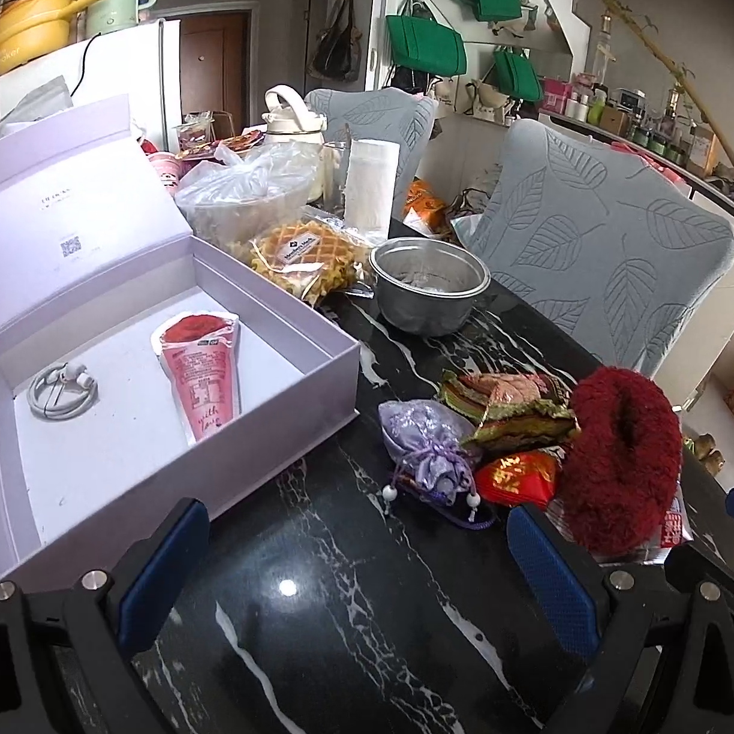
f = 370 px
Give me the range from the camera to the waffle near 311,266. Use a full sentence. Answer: The camera depth at the waffle near 311,266 is 28.7 cm.
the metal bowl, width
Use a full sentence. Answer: The real-world width of the metal bowl is close to 7.3 cm.
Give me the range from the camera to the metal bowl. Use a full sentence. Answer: Measured from the camera, the metal bowl is 31.0 cm away.
